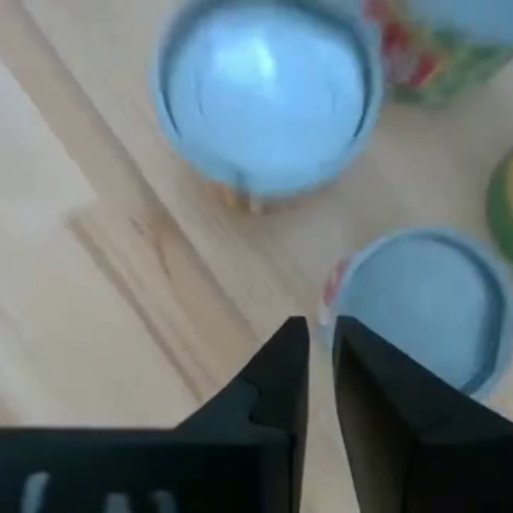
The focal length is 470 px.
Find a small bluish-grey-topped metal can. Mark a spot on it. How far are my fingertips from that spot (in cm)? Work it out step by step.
Where the fingertips would meet: pixel (320, 339), depth ≈ 10.9 cm
Small bluish-grey-topped metal can: pixel (267, 73), depth ≈ 13.1 cm
Ahead = object depth - fingertip depth = 13.1 - 10.9 = 2.2 cm
Right of the fingertips ≈ -1.3 cm
Down from the fingertips ≈ -7.1 cm
Total distance = sqrt(ahead^2 + right^2 + down^2) = sqrt(2.2^2 + (-1.3)^2 + (-7.1)^2) = 7.5 cm
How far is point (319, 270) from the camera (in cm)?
19.4
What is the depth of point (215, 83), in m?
0.131
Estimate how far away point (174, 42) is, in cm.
13.0
